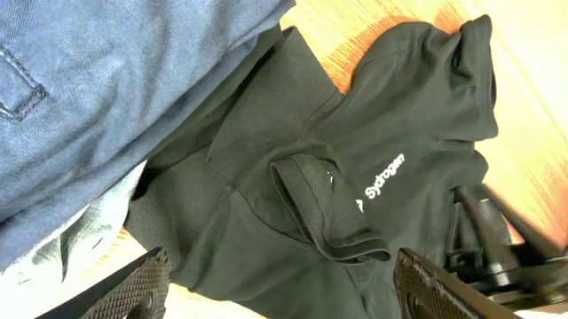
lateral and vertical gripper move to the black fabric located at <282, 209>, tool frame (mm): 1 to the left, 61 down
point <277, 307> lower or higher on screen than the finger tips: lower
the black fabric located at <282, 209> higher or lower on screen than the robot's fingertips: higher
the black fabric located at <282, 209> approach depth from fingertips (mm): 113
